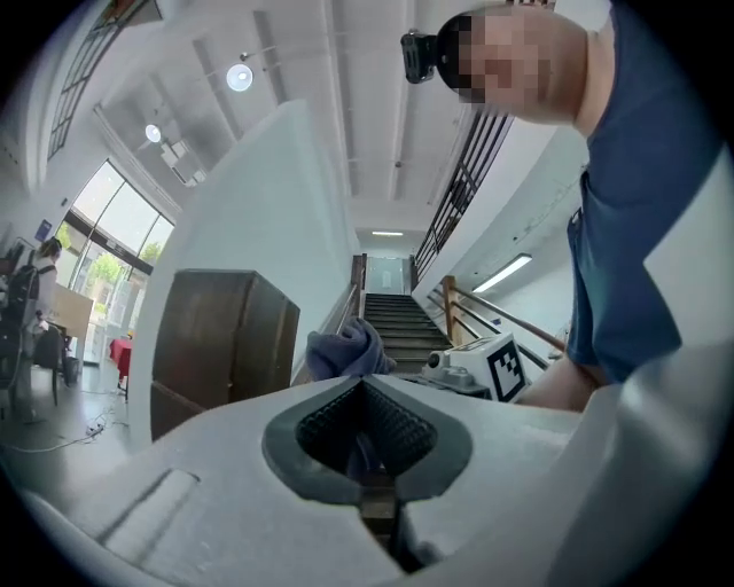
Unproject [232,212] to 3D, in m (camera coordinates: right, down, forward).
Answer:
(-0.257, -0.152, 0.265)

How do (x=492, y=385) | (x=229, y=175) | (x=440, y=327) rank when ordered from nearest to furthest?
(x=492, y=385), (x=229, y=175), (x=440, y=327)

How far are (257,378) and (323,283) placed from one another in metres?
0.829

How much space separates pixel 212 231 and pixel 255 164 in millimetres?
197

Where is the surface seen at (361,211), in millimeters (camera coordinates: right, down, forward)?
(-165, -2599, 5282)

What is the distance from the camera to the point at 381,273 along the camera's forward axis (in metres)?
6.234

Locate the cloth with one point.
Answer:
(343, 349)

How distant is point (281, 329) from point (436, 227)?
3.457m

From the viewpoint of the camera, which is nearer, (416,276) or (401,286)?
(416,276)

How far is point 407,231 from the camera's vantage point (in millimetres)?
5146

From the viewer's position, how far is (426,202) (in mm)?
5145

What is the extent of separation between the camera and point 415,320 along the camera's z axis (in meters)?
2.802

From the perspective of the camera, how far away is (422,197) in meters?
5.001

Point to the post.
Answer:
(218, 343)

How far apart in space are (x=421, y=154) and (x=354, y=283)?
13.127 feet

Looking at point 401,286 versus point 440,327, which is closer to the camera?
point 440,327

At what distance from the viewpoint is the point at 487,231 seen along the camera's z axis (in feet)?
4.803

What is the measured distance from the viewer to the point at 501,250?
6.387 ft

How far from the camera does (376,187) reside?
15.910ft
